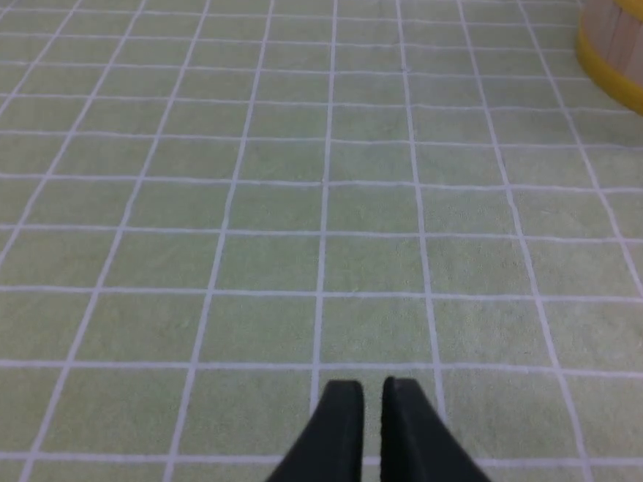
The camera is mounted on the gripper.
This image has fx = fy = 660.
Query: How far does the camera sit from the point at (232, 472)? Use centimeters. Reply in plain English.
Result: Depth: 23.8 centimeters.
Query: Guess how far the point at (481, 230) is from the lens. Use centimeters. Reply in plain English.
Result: The camera is 33.4 centimeters from the point at (481, 230).
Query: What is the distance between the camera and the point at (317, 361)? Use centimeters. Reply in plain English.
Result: 27.4 centimeters from the camera.
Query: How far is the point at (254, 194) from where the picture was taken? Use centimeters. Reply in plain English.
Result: That's 35.7 centimeters.
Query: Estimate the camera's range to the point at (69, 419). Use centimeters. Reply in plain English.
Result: That's 25.4 centimeters.
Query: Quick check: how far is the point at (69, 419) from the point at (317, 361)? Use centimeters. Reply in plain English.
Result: ~9.7 centimeters
